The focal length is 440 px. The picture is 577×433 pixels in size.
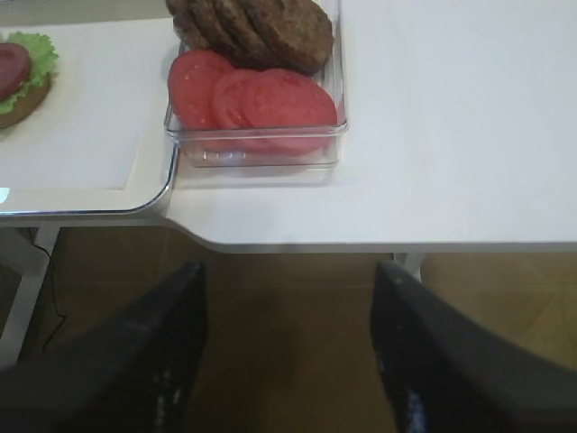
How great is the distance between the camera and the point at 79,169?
0.361 metres

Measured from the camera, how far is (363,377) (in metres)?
1.018

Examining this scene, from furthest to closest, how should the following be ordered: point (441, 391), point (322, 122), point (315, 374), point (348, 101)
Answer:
point (315, 374)
point (348, 101)
point (322, 122)
point (441, 391)

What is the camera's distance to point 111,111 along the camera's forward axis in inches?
15.43

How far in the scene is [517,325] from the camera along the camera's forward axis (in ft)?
3.446

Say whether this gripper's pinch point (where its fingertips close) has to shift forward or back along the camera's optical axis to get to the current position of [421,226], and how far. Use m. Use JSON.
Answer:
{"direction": "forward", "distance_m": 0.195}

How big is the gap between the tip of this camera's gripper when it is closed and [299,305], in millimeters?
1018

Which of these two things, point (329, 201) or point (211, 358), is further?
point (211, 358)

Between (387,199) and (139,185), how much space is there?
19.3 centimetres

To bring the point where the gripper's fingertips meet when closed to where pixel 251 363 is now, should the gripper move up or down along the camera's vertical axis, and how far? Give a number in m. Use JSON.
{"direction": "down", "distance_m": 0.356}

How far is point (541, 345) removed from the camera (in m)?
1.023

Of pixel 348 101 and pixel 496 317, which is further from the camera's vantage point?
pixel 496 317

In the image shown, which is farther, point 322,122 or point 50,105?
point 50,105

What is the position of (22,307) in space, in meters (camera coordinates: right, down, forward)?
(-0.690, 0.267, 1.139)

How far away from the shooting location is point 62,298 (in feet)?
3.882

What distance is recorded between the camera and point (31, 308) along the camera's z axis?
1143mm

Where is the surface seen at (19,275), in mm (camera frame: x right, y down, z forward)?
(-742, 198, 1213)

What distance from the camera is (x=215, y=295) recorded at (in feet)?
3.774

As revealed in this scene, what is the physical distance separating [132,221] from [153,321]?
0.258 metres

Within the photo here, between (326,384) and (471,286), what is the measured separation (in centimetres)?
43.1

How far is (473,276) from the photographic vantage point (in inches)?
43.98

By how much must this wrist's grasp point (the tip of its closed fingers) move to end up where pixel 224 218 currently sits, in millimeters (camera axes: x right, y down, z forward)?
(-50, -13, 208)

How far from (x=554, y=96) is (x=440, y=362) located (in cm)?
37.6

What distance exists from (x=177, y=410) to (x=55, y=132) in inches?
13.92

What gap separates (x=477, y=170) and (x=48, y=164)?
0.344m

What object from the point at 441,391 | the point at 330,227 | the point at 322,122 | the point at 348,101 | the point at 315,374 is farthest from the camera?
the point at 315,374

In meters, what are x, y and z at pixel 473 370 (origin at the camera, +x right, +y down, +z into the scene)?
(0.027, 0.025, 0.065)
